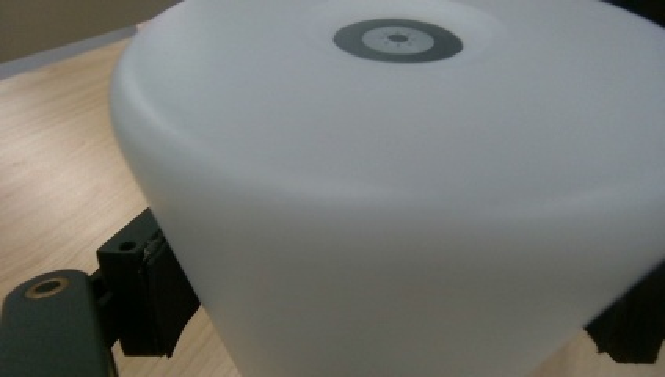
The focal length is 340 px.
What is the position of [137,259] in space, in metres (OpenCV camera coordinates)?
(-0.039, 0.014, 0.067)

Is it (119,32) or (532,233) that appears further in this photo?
(119,32)

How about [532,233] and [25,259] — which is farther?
[25,259]

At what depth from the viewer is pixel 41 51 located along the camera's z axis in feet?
4.042

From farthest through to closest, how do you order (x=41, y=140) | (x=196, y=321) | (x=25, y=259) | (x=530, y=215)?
(x=41, y=140) → (x=25, y=259) → (x=196, y=321) → (x=530, y=215)

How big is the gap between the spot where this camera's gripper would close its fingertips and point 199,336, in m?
0.109

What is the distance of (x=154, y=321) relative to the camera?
71 mm

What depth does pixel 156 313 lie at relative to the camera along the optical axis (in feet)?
0.234

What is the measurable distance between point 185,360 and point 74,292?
106 mm

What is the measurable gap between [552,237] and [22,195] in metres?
0.298

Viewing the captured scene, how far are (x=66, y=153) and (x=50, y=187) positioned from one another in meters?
0.042

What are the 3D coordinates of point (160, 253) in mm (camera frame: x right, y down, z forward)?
(-36, 14, 71)

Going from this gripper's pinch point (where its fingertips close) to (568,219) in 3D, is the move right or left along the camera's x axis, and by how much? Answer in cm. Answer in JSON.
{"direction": "right", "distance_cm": 2.1}

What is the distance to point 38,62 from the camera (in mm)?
1237

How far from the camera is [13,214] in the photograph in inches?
8.41

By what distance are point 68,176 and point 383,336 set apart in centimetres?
27.3

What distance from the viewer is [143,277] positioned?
0.068 meters

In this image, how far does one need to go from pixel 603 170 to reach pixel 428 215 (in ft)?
0.080

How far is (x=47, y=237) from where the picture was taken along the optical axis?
0.655ft

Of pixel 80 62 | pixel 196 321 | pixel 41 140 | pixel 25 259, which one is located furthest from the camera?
pixel 80 62

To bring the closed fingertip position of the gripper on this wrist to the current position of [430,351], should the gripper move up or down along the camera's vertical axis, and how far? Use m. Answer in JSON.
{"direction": "down", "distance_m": 0.025}

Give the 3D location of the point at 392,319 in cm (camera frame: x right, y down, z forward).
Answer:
(0.9, 2.0, 5.1)

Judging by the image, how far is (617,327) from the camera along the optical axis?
70 millimetres

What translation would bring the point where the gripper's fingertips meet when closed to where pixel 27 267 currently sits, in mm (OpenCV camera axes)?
(-177, 41, 73)

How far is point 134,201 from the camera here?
223mm

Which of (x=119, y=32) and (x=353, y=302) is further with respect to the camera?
(x=119, y=32)

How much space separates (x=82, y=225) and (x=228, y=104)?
210 millimetres
